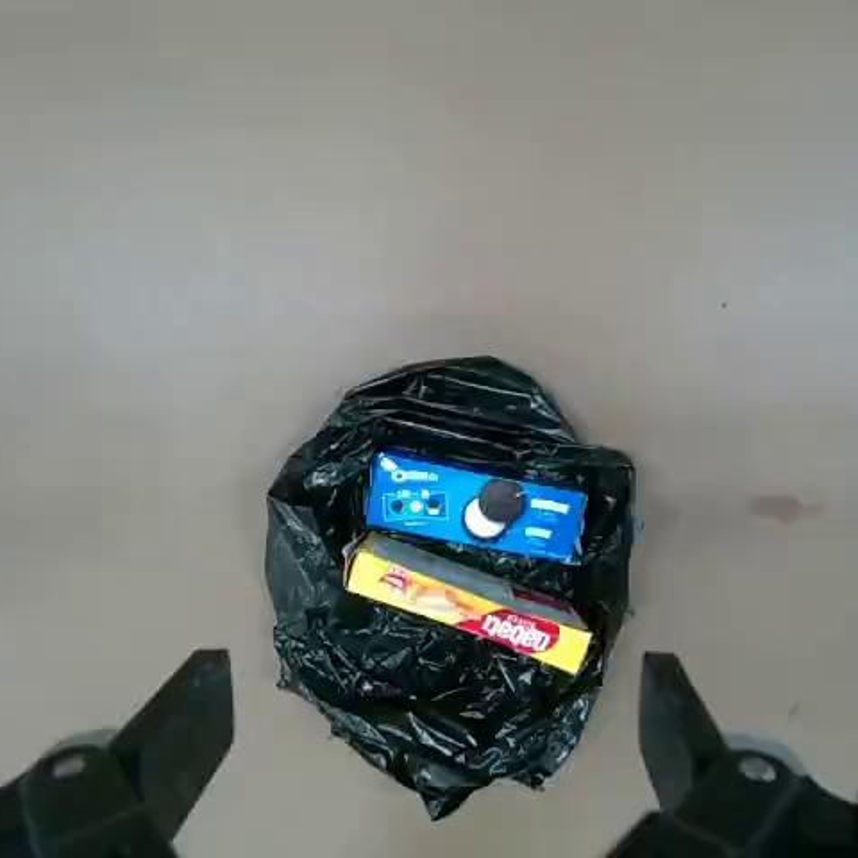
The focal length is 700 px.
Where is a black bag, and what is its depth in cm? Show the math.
Location: (447, 710)
Endpoints: (304, 444), (596, 694)
Apparent span = sqrt((596 - 304)^2 + (694 - 444)^2) = 384 px
True span: about 33.2 cm
Distance = focal length * true span / apparent span = 700 * 33.2 / 384 = 60.5 cm
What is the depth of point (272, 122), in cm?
58.7
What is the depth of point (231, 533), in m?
0.63
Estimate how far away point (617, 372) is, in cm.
62.4
